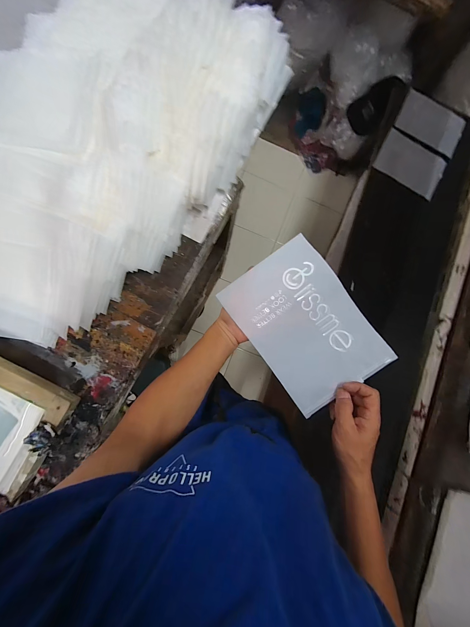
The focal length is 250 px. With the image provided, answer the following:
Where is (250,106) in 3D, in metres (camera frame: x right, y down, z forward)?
(0.028, -0.375, 0.455)

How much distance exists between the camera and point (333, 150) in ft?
4.425

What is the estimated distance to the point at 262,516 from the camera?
0.232m

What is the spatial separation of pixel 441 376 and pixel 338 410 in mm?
265

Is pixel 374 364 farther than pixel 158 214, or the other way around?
pixel 158 214

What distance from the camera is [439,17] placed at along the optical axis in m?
0.818

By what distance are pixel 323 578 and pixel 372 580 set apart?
18.0cm

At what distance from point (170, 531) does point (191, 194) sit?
18.05 inches

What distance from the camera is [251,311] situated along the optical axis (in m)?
0.409

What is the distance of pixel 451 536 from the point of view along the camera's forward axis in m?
0.464

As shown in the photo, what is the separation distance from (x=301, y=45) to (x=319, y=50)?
0.287 ft

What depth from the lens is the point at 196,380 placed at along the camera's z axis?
15.18 inches

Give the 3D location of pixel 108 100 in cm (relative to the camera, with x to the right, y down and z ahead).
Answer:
(-21.3, -35.7, 42.2)

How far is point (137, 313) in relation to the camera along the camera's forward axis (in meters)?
0.483

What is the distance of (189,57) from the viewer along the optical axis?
46.3 centimetres

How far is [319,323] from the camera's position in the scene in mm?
406

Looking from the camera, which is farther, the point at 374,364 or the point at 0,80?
the point at 0,80

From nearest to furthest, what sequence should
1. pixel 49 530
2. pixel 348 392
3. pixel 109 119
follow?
pixel 49 530 < pixel 348 392 < pixel 109 119

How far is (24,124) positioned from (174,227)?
0.341 metres

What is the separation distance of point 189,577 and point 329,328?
0.340m

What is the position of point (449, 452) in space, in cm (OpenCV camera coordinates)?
(40.2, 26.1, 47.0)

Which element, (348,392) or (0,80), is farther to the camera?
(0,80)

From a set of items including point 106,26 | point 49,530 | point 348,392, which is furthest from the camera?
point 106,26
